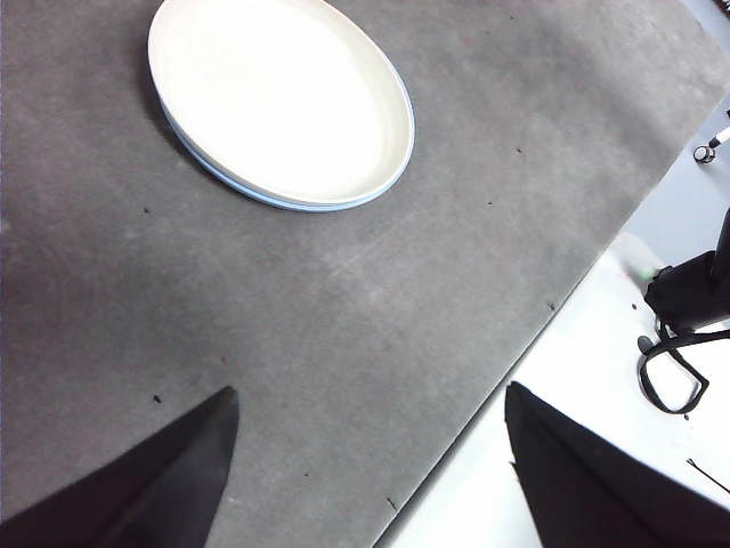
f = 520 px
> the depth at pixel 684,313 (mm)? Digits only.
495
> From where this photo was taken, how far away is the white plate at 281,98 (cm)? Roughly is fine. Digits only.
42
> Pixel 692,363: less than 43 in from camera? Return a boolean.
true
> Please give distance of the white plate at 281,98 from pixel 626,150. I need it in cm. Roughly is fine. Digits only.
40
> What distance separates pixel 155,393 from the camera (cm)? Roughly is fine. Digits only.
30
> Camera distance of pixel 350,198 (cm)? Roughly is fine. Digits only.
38
